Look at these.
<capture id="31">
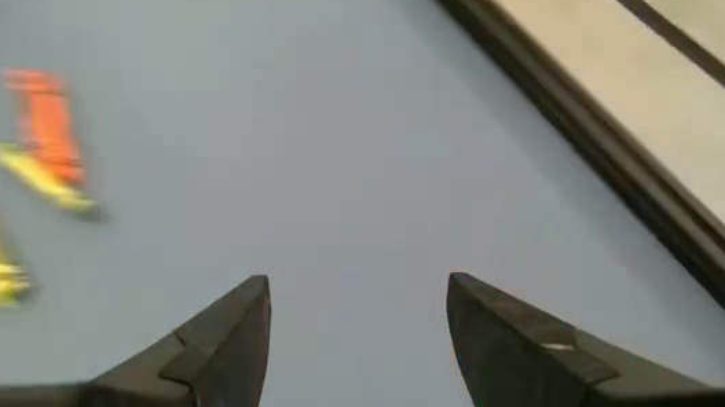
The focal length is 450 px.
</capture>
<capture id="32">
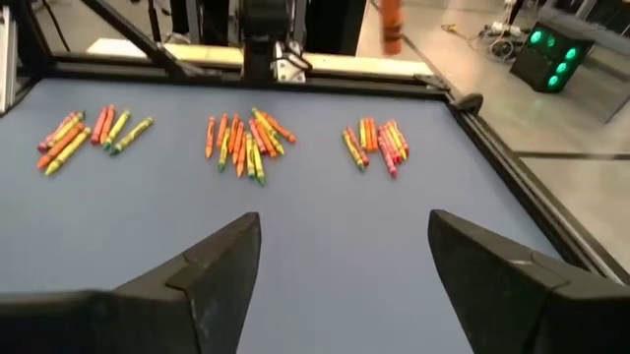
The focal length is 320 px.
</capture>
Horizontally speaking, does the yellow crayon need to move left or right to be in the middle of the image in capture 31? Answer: right
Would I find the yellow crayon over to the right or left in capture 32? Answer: left
